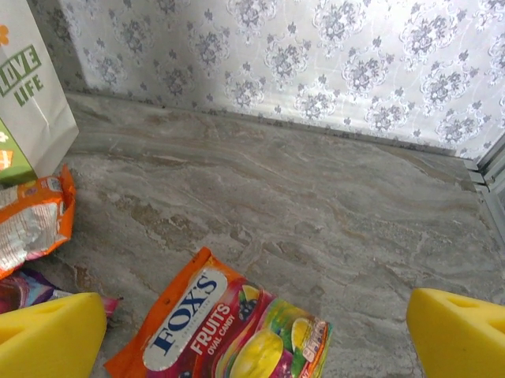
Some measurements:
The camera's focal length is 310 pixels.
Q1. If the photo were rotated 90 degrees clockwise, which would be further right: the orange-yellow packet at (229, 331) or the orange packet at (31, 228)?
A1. the orange packet

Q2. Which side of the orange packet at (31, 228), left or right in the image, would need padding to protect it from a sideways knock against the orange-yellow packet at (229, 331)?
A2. right

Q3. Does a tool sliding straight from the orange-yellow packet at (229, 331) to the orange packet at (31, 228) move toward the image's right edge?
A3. no

